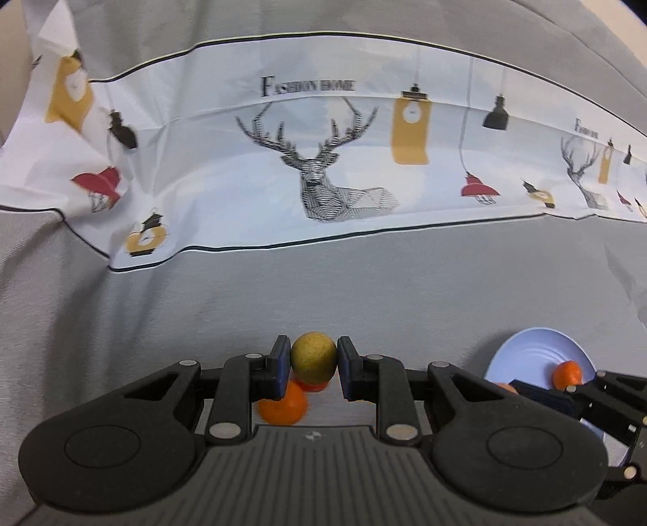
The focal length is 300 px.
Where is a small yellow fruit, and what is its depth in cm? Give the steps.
Pixel: (313, 355)
Edge pixels: (313, 331), (313, 384)
Apparent span = 384 - 331 = 53 px
Actual span: about 2.6 cm
Distance from the camera = focal length * actual span / apparent span = 300 * 2.6 / 53 = 14.7 cm
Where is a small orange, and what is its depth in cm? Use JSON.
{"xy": [286, 411], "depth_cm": 20.7}
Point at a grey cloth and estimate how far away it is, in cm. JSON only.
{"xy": [443, 293], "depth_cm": 30.6}
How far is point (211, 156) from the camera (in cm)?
36.9
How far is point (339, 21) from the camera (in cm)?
27.7
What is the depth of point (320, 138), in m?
0.394
